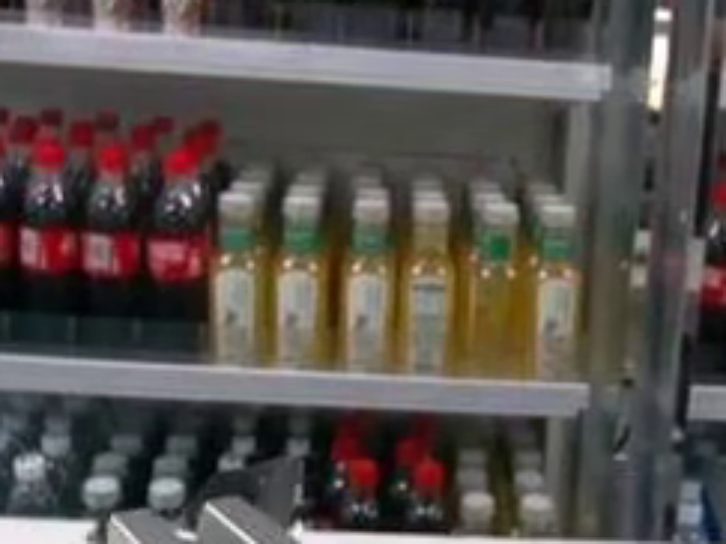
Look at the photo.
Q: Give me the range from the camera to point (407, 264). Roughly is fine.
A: Approximately 1114 millimeters.
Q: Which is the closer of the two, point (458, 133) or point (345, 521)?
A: Point (345, 521) sits closer.
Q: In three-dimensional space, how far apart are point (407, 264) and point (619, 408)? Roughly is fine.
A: About 281 millimeters apart.
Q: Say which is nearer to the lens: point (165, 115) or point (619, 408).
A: That would be point (619, 408).
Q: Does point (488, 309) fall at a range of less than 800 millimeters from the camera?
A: no
